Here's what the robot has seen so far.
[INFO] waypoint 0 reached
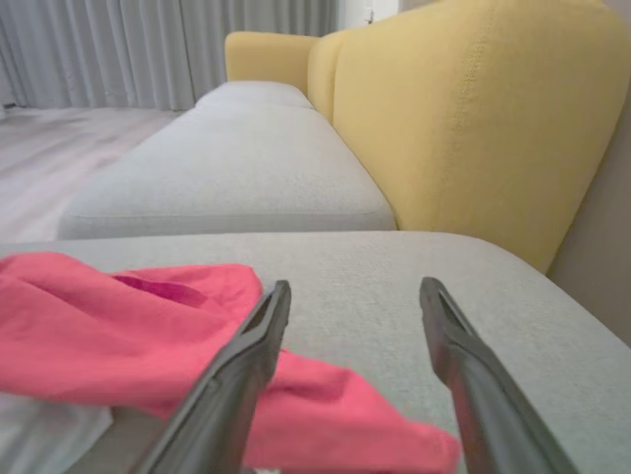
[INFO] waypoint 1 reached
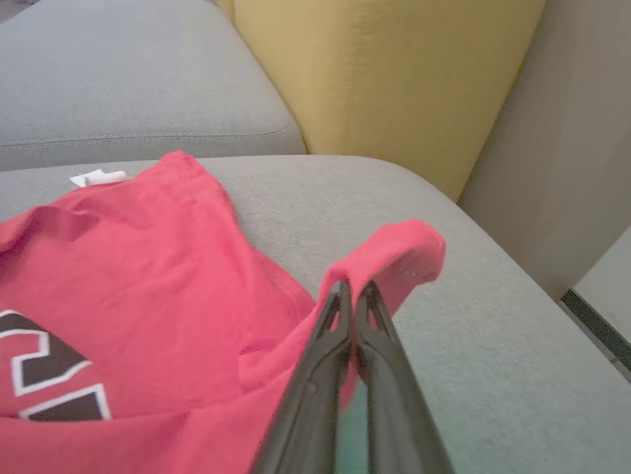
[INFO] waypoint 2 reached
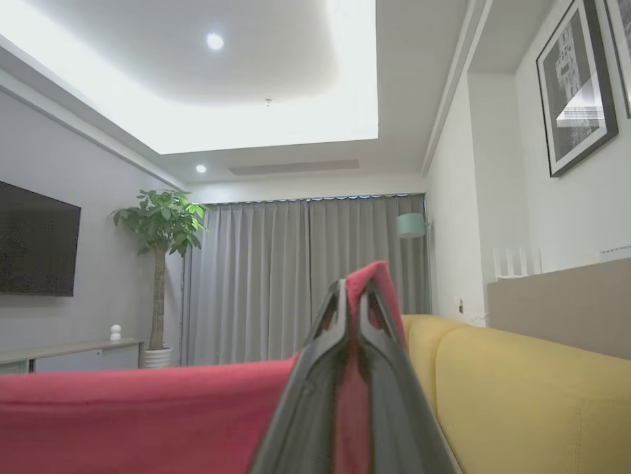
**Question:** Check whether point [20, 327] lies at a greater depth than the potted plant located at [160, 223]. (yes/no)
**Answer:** no

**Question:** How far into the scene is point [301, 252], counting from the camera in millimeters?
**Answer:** about 3850 millimetres

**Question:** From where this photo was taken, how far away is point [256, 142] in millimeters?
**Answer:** about 3250 millimetres

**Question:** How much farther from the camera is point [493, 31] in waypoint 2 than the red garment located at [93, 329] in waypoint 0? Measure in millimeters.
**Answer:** 1457 millimetres

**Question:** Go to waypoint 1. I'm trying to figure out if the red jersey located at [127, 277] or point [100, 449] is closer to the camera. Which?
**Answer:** point [100, 449]

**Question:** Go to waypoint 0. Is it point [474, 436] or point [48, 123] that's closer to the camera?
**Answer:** point [474, 436]

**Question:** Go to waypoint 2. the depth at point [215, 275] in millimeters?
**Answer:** about 3991 millimetres

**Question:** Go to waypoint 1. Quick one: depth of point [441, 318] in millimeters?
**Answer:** about 204 millimetres

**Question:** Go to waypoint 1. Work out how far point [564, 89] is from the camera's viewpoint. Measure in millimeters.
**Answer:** about 439 millimetres

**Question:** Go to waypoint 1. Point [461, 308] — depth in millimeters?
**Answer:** about 214 millimetres

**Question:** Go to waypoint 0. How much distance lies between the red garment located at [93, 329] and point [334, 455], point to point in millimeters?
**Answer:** about 124 millimetres

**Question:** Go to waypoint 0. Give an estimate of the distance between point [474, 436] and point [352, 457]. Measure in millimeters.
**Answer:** about 100 millimetres

